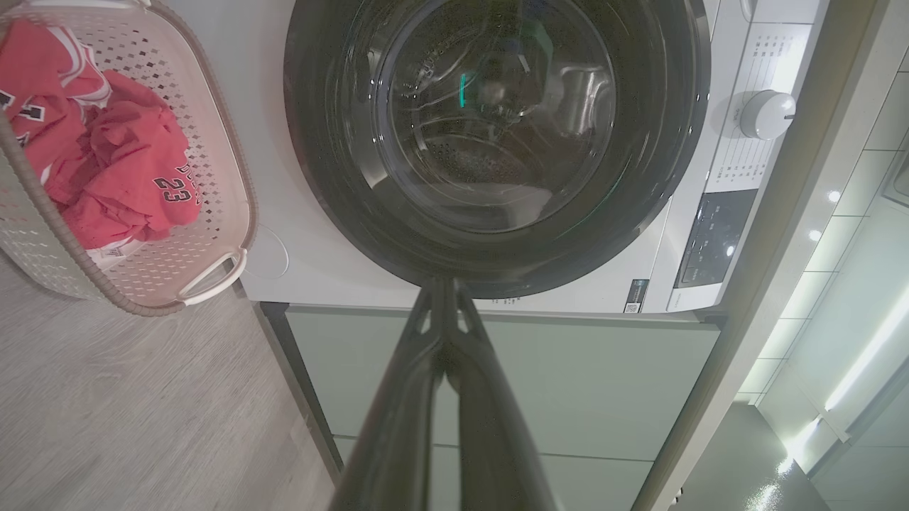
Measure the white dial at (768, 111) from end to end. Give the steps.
True size ≈ 5.6 cm
Opposite edges: (762, 139), (773, 90)
Apparent size = √((773 − 762)² + (139 − 90)²) = 50 px
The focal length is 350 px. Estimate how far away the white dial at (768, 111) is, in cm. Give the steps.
Distance = focal length × true size ÷ apparent size = 350 × 5.6 ÷ 50 = 39.2 cm
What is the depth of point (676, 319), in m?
0.601
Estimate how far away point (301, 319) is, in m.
0.693
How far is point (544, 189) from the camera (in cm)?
48.5
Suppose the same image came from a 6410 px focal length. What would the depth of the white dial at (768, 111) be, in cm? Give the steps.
Distance = focal length × true size ÷ apparent size = 6410 × 5.6 ÷ 50 = 717.9 cm
